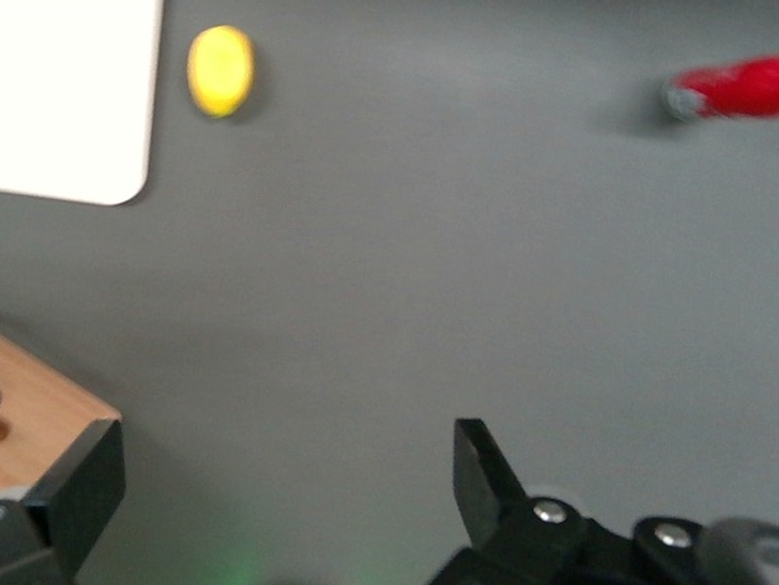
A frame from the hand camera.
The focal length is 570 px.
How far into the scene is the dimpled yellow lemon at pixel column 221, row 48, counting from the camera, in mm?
532 mm

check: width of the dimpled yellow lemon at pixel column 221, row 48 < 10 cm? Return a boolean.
true

